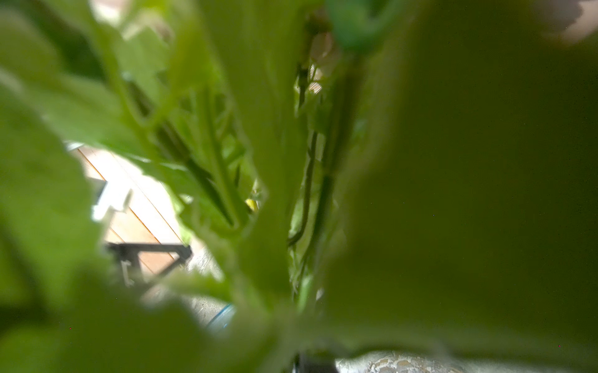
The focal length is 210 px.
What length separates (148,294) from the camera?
0.061 metres
